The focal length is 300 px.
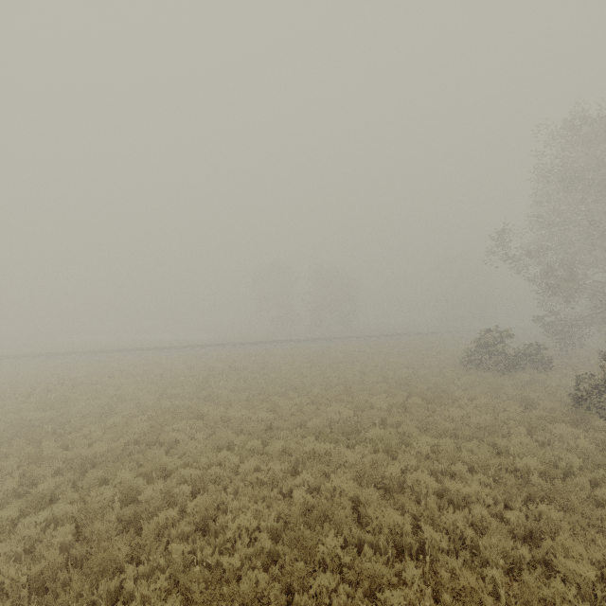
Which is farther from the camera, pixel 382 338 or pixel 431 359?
pixel 382 338

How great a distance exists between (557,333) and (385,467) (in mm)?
24368

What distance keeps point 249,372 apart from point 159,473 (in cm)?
1256

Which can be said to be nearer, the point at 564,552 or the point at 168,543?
the point at 564,552

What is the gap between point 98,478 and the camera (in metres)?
7.99

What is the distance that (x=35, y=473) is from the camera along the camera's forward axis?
7.82m

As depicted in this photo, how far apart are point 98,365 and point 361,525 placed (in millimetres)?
23979

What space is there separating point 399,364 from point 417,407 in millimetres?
10000

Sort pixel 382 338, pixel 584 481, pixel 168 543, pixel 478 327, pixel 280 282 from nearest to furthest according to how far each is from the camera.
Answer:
pixel 168 543, pixel 584 481, pixel 382 338, pixel 280 282, pixel 478 327

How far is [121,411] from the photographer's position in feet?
43.6

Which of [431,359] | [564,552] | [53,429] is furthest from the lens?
[431,359]

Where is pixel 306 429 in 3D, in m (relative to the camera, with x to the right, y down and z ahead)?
(0.12, 4.44, 10.65)

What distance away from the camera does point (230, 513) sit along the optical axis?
6434mm

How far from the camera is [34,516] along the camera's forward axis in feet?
20.6

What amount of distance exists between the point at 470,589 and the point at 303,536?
2624 millimetres

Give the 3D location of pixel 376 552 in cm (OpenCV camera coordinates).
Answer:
(138, 470, 571)

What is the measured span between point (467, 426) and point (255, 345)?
2614 cm

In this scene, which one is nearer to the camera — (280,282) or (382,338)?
(382,338)

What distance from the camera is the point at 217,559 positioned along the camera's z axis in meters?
5.45

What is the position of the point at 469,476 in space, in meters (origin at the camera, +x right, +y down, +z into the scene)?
(4.21, 4.40, 7.68)

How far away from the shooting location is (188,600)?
4.48 meters
